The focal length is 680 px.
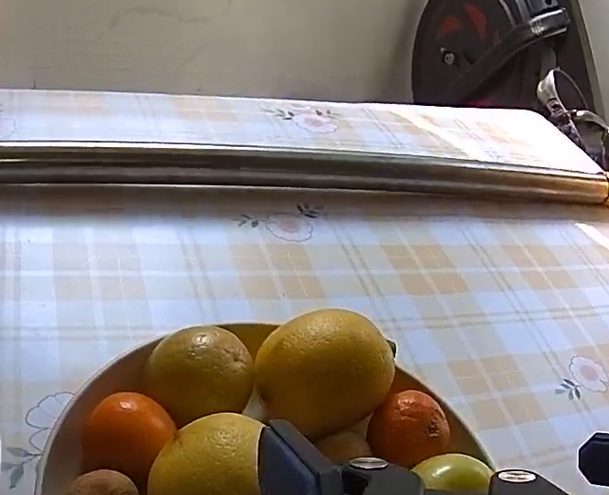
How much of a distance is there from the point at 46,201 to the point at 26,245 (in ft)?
0.15

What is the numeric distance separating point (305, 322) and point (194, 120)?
0.968 feet

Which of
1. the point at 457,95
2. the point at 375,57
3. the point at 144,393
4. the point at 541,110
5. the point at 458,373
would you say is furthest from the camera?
the point at 375,57

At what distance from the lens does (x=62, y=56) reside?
143.8 cm

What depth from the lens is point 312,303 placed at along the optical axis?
39.3 centimetres

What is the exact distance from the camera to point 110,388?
0.28 metres

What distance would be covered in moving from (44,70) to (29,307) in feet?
4.18

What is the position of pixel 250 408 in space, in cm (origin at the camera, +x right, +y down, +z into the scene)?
(-2.2, 7.0, 29.1)

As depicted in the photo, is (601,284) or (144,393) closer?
(144,393)

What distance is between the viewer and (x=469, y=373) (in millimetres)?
381

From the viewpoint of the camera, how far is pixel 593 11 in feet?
4.58

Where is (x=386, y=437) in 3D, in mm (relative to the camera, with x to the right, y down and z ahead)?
(38, 81, 288)

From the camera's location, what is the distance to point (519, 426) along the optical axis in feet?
1.17

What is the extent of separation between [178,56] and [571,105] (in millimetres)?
936

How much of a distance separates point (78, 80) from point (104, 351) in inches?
52.12

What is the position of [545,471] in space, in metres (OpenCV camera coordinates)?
(0.134, 0.114, 0.335)

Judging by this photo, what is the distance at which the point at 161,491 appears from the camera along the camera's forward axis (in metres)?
0.22

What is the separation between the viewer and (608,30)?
1.38 metres

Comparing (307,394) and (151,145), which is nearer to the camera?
(307,394)

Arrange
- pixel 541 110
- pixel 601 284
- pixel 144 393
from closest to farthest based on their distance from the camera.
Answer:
pixel 144 393 → pixel 601 284 → pixel 541 110

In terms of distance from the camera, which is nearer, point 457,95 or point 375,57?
point 457,95

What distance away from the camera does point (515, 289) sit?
458mm

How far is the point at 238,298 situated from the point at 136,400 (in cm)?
12.9
